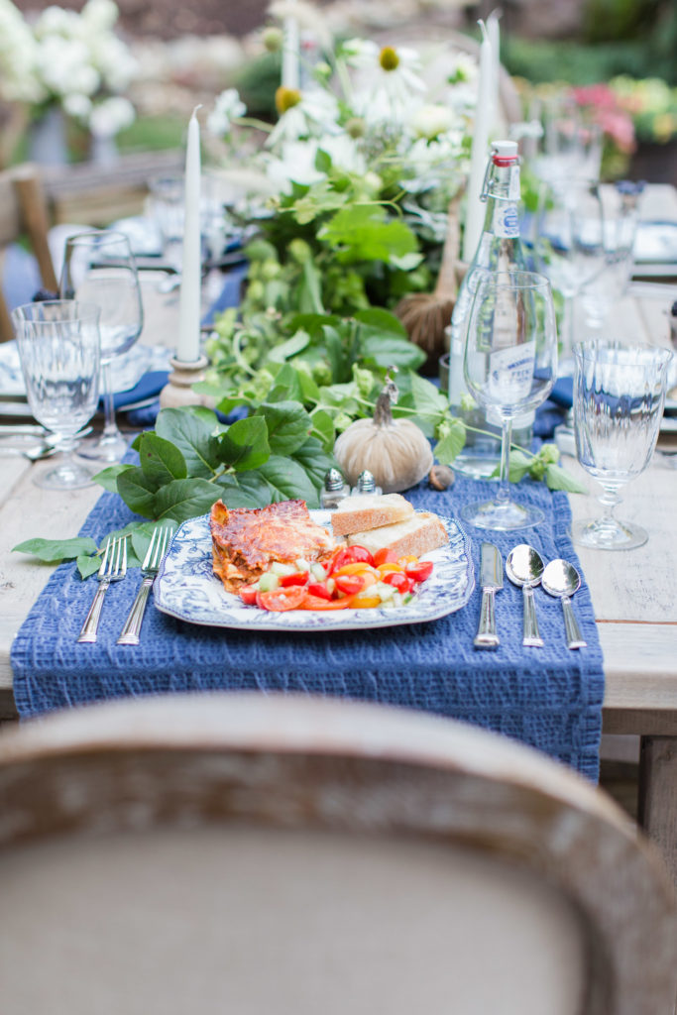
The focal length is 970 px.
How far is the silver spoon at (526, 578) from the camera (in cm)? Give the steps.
Opposite edges: (524, 544), (524, 646)
Real size across the view ~ 8.8 cm
Apparent size = 646 - 544 = 102 px
Distance = focal length * real size / apparent size = 970 * 8.8 / 102 = 83.7 cm
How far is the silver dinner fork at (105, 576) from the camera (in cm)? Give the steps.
Opposite edges: (122, 536), (91, 643)
Real size across the view ~ 9.8 cm
Apparent size = sqrt((122 - 91)**2 + (643 - 536)**2) = 111 px
Distance = focal length * real size / apparent size = 970 * 9.8 / 111 = 85.6 cm
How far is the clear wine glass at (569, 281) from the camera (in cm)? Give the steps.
Opposite edges: (576, 180), (565, 375)
Real size across the view ~ 29.4 cm
Apparent size = sqrt((576 - 565)**2 + (375 - 180)**2) = 195 px
Distance = focal length * real size / apparent size = 970 * 29.4 / 195 = 146.2 cm
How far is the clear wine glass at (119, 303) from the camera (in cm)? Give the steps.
Opposite edges: (90, 233), (118, 461)
Real size across the view ~ 29.8 cm
Apparent size = sqrt((118 - 90)**2 + (461 - 233)**2) = 230 px
Distance = focal length * real size / apparent size = 970 * 29.8 / 230 = 125.7 cm
